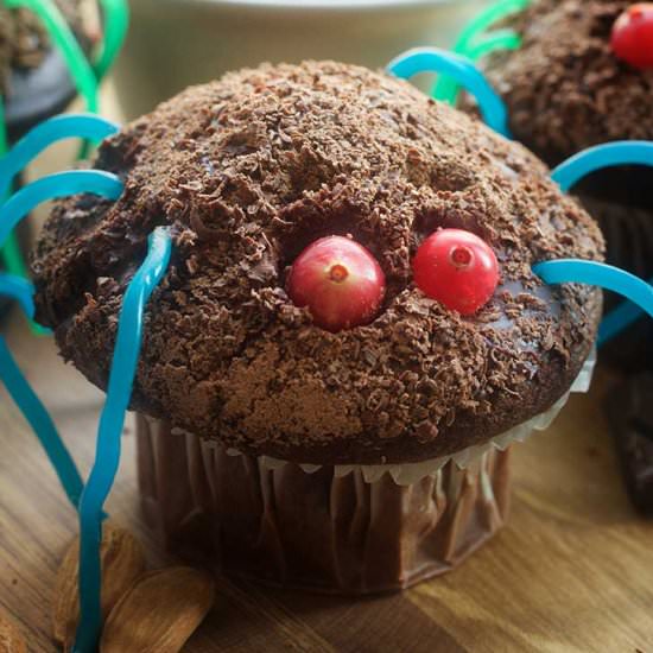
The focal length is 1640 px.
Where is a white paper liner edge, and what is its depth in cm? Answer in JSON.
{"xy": [458, 458], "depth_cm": 23.7}
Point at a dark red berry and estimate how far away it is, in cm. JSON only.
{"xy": [337, 283], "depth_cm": 22.0}
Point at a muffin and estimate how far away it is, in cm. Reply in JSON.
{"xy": [295, 385], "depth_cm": 22.1}
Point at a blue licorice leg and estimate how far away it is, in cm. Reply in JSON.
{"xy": [460, 76], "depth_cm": 27.2}
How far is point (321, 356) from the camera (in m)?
0.222
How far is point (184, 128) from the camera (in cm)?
24.5
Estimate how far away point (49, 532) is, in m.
0.262
